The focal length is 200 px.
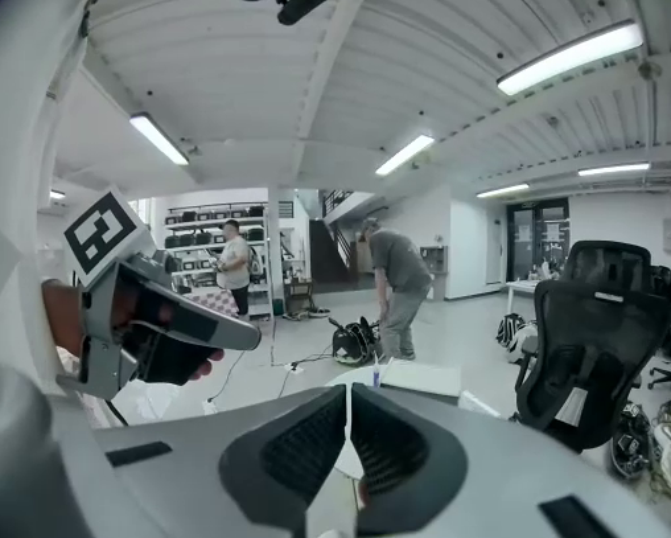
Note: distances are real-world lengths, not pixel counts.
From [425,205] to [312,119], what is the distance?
3450 mm

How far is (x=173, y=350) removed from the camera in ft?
0.496

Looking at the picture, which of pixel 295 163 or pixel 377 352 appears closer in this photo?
pixel 377 352

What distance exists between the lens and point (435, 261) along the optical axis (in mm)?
4223

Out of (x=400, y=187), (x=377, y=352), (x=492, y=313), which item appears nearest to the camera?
(x=377, y=352)

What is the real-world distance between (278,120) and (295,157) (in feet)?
2.612

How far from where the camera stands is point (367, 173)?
3.805 meters

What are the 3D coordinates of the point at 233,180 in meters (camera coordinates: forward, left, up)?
(3.436, 1.916, 1.666)

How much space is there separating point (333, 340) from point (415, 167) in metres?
2.829

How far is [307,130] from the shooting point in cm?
220.9

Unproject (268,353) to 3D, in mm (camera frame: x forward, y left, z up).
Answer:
(2124, 775, -954)

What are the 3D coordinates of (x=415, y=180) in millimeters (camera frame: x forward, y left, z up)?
(4060, -1730, 1986)

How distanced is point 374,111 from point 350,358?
9.041ft

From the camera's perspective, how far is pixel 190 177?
3.018m

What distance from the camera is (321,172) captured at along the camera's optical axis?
3709 mm

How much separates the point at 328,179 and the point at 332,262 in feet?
8.684

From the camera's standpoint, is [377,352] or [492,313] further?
[492,313]

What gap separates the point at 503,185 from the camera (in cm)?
317.1

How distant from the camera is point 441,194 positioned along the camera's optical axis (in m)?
4.031

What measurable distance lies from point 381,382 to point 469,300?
440.0cm

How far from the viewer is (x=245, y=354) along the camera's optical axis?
82.31 inches

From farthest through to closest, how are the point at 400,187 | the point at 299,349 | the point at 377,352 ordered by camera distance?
the point at 400,187
the point at 299,349
the point at 377,352

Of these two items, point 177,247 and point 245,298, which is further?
point 177,247
